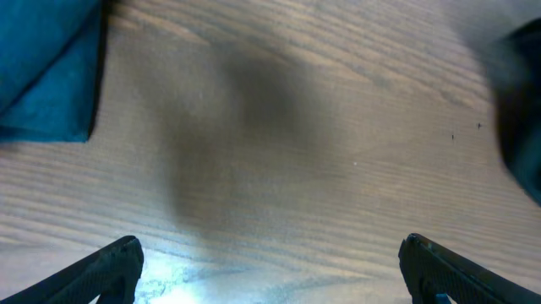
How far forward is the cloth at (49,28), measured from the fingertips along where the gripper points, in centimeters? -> Around 10.8cm to go.
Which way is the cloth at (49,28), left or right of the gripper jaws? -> Confirmed: left.
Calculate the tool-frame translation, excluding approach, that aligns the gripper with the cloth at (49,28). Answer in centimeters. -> Move 13.3cm to the left and 6.7cm up.
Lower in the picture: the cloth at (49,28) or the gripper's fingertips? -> In the picture, the gripper's fingertips appear lower than the cloth at (49,28).
